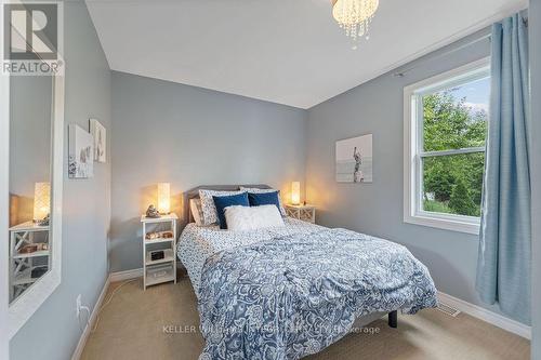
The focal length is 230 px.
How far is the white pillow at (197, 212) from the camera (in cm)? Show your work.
Endpoints: (194, 198), (199, 225)
Physical span ≈ 35.9 cm
Span in pixels = √((199 − 194)² + (225 − 198)²) = 27 px
Depth = focal length × physical span ÷ span in pixels = 230 × 35.9 ÷ 27 = 305.8 cm
